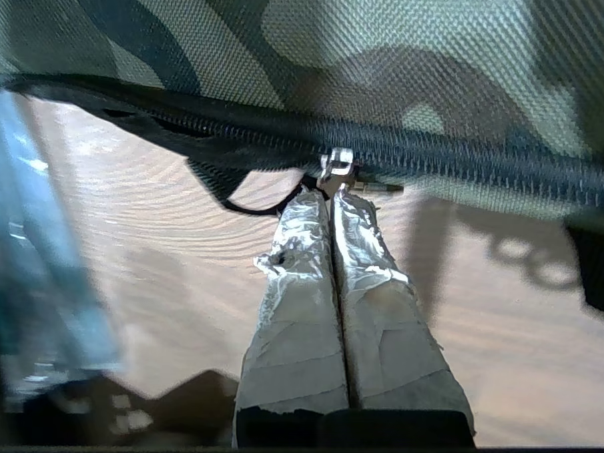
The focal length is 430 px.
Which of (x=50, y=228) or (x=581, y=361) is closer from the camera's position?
(x=581, y=361)

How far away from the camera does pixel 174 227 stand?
1.321 ft

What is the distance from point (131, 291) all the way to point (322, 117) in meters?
0.442

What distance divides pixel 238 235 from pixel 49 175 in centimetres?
25.7

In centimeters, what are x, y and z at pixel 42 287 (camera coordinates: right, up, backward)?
(-30.2, -7.1, -48.7)

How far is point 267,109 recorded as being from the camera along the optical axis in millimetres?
110

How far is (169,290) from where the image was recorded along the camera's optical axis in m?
0.444

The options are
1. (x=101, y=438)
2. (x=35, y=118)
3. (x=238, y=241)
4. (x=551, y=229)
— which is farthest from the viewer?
(x=101, y=438)

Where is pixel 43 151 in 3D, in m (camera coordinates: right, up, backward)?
(-0.282, 0.082, -0.459)

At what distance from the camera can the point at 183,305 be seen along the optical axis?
0.441m

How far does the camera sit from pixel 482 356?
285 millimetres

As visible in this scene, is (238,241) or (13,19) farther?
(238,241)

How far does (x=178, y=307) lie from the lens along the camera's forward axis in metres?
0.447

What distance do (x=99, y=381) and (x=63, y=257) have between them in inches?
9.49

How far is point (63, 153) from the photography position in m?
0.456

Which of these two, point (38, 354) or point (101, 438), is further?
point (101, 438)

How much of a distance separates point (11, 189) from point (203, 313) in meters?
0.256

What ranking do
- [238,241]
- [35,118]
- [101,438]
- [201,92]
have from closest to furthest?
[201,92] < [238,241] < [35,118] < [101,438]

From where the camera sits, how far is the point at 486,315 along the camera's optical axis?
0.273 metres

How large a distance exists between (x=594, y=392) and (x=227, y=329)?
293mm

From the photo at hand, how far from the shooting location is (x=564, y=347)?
256mm

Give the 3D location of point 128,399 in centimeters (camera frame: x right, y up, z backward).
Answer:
(-24.8, -24.8, -60.1)

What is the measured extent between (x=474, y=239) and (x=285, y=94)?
0.623 feet
